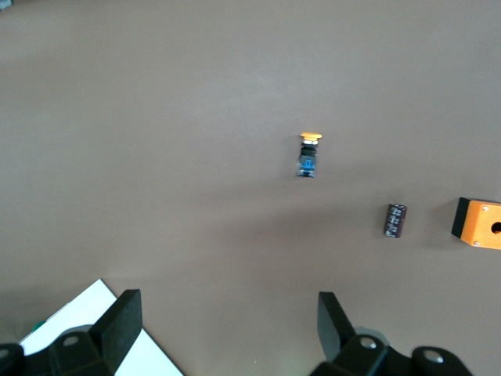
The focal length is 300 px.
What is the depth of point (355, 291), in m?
0.631
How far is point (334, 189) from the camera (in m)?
0.593
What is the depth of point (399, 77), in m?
0.545
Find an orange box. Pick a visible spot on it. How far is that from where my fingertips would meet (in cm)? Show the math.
Where the fingertips would meet: at (232, 299), depth ≈ 16.4 cm
Orange box: at (477, 221), depth ≈ 52.6 cm
Ahead = object depth - fingertip depth = 52.6 - 16.4 = 36.2 cm
Right of the fingertips ≈ 40.6 cm
Down from the fingertips ≈ -0.4 cm
Straight-line distance = √(ahead² + right² + down²) = √(36.2² + 40.6² + (-0.4)²) = 54.4 cm
